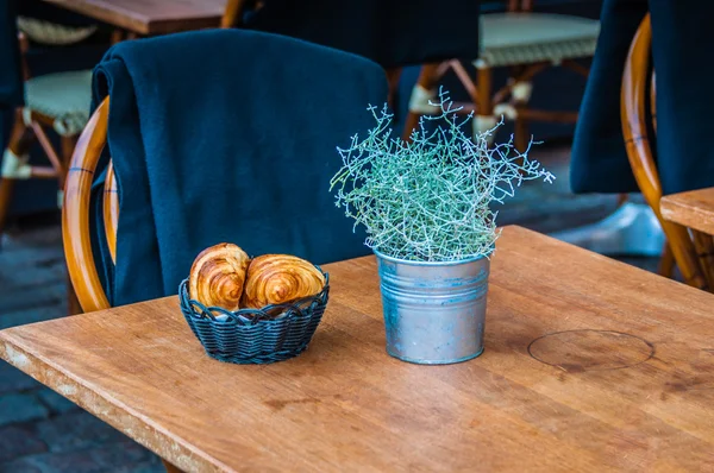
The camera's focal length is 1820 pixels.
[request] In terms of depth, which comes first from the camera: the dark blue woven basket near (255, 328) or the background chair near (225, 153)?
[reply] The dark blue woven basket
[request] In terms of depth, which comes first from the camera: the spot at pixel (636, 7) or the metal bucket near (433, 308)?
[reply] The metal bucket near (433, 308)
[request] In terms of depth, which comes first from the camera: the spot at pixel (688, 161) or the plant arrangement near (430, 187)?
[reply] The plant arrangement near (430, 187)
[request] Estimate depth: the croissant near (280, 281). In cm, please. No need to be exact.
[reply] 204 cm
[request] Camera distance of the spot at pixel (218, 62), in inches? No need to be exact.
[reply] 107 in
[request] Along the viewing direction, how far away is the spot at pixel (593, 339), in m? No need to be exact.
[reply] 2.12 m
